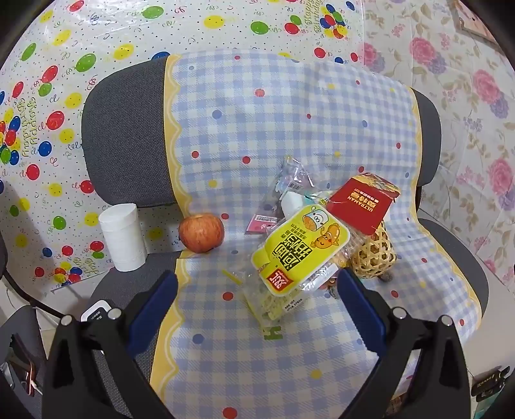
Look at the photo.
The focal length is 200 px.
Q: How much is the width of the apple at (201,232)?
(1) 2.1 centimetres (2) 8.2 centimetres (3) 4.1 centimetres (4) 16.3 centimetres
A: 2
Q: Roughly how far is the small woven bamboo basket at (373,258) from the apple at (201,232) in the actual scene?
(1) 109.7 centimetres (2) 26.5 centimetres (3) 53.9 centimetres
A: 2
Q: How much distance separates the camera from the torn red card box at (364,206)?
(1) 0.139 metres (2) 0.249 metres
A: 2
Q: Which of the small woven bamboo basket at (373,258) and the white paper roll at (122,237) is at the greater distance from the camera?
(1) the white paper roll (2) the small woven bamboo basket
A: 1
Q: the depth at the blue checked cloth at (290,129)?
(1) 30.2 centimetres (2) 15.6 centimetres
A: 1
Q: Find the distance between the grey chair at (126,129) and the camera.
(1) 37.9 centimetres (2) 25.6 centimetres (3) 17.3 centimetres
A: 2
